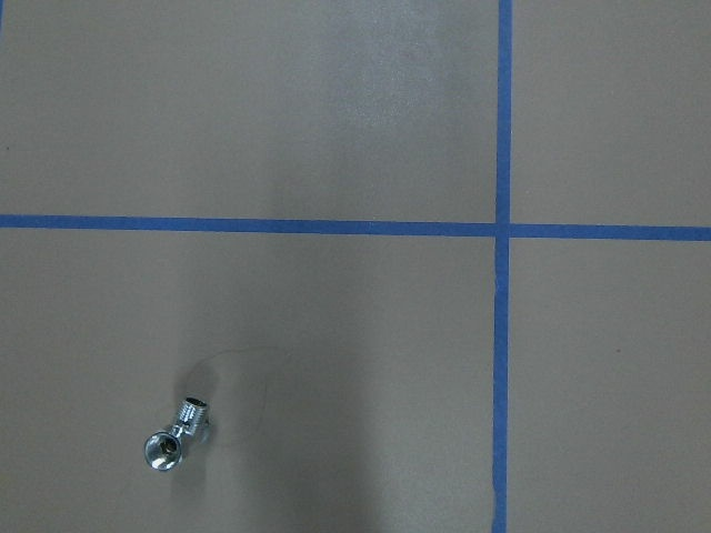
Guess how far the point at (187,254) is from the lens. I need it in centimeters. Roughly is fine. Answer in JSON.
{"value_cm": 39}

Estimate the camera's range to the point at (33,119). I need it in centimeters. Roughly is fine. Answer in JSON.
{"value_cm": 40}

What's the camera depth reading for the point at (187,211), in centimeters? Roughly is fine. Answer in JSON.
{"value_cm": 39}

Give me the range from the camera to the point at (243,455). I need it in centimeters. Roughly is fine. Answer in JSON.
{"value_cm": 38}

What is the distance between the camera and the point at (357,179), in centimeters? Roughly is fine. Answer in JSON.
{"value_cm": 39}

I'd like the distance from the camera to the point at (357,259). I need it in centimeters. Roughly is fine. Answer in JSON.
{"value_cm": 38}

